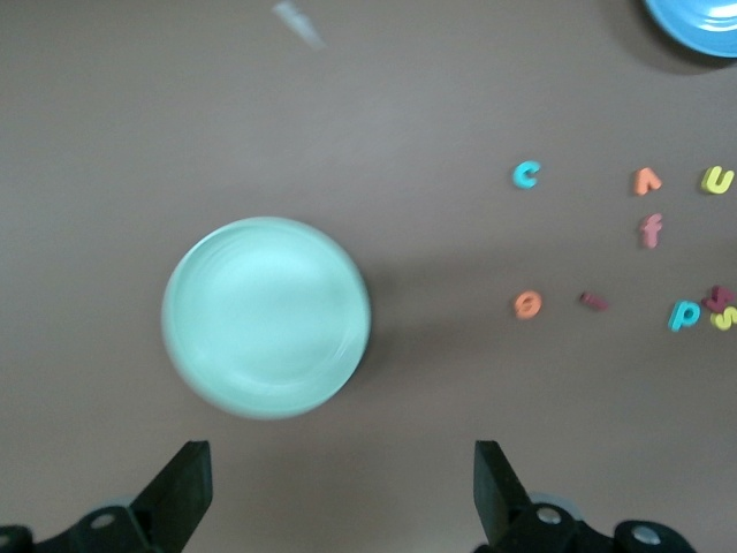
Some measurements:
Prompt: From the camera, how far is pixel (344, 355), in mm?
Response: Somewhere near 448 mm.

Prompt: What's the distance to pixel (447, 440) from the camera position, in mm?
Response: Maybe 485 mm.

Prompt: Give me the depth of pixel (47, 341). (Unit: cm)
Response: Close to 45.7 cm.

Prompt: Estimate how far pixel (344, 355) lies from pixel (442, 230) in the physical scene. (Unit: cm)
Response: Estimated: 15.8 cm.

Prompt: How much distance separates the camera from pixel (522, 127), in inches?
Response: About 17.0 in.

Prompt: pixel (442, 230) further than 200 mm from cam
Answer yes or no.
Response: yes

